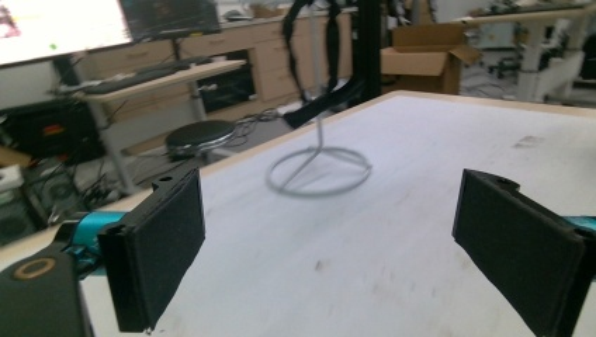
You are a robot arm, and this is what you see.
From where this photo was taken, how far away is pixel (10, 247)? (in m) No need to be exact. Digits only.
0.4

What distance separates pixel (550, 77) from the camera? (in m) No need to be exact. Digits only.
1.9

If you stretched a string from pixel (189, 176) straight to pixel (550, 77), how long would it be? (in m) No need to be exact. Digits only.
2.4

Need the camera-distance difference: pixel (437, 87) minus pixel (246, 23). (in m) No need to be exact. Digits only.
-0.8

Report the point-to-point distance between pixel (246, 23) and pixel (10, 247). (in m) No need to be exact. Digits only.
2.8

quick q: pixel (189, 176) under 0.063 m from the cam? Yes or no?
no

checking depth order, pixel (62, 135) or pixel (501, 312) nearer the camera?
pixel (501, 312)

